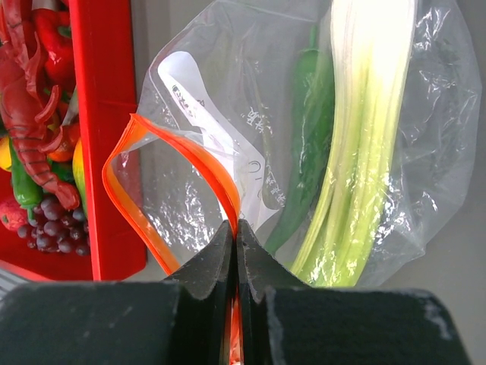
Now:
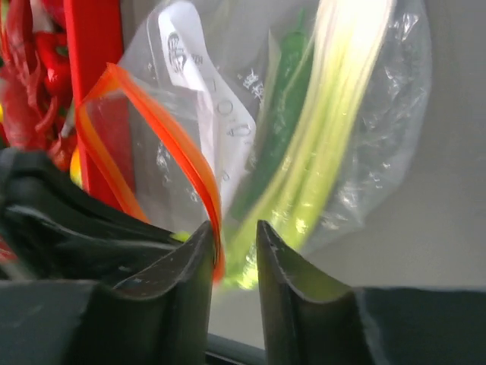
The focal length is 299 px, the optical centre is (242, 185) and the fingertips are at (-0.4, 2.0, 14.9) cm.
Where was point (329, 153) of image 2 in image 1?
[371, 171]
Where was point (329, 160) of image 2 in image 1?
[373, 179]
